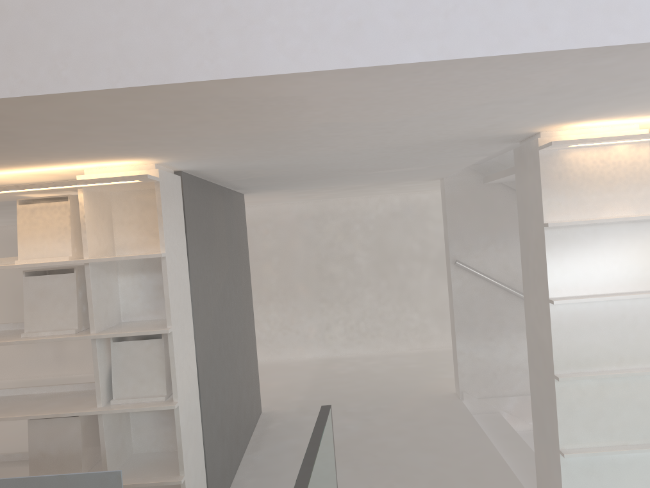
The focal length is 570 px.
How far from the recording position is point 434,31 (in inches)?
49.1

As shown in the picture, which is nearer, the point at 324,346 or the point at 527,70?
the point at 527,70

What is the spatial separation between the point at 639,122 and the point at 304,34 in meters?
1.82

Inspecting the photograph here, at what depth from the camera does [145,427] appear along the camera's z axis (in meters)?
2.82

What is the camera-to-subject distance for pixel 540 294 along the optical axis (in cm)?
255

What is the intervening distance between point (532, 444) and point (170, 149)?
11.9 feet

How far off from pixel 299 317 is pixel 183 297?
4000 millimetres

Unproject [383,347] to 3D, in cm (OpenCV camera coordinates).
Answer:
(68, 120, 663)

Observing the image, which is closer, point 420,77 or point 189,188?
point 420,77

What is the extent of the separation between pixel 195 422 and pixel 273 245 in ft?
13.0

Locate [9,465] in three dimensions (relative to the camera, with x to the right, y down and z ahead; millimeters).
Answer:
(-1550, 1088, 2796)

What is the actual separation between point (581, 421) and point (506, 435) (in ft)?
5.93

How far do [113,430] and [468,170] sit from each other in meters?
3.26

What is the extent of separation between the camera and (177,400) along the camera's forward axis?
2.50 m

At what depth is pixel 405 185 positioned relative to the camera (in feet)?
16.9

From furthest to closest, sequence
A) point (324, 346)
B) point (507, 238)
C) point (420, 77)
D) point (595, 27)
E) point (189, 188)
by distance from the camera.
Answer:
point (324, 346), point (507, 238), point (189, 188), point (420, 77), point (595, 27)

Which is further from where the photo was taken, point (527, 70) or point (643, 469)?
point (643, 469)

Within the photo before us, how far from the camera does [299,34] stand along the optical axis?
1.25 m

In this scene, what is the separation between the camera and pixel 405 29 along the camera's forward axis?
1248 mm

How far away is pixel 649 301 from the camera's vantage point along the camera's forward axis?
2444 mm

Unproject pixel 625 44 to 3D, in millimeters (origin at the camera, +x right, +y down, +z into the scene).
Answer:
(654, -434, 1238)

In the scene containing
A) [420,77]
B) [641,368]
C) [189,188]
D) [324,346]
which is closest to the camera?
[420,77]

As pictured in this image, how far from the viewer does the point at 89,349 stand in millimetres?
6716
